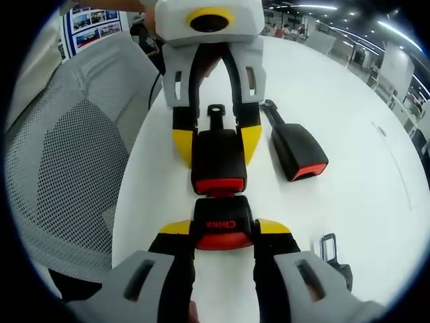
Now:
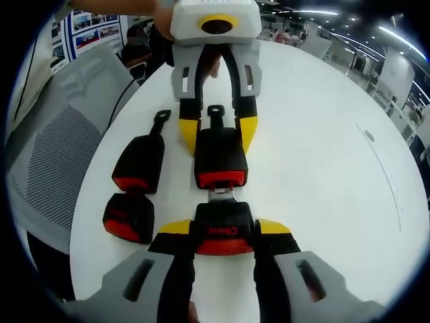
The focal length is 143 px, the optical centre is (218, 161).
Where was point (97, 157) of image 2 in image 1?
[139, 155]
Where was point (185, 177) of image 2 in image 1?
[269, 173]
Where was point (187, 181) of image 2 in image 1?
[272, 177]
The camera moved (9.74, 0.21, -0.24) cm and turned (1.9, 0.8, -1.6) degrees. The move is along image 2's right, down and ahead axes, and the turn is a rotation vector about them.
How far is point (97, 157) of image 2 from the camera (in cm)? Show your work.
Same point in image 1: (139, 155)
Lens distortion: too large to triangulate
Estimated depth ≈ 18.4 cm
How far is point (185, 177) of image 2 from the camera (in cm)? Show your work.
Same point in image 1: (269, 173)
Lens distortion: small
With the camera's turn undone = (269, 173) rotated by (-1.9, -0.8, 1.6) degrees = (267, 179)
Parallax in x = 267 - 185 = 82 px
Pixels from centre = 267 - 218 = 49 px
Depth = (focal length · move right - pixels from centre · move ahead) / parallax = (143 · 9.74 - 49 · (-0.24)) / 82 = (1392.82 - (-11.76)) / 82 = 1404.58 / 82 = 17.1 cm
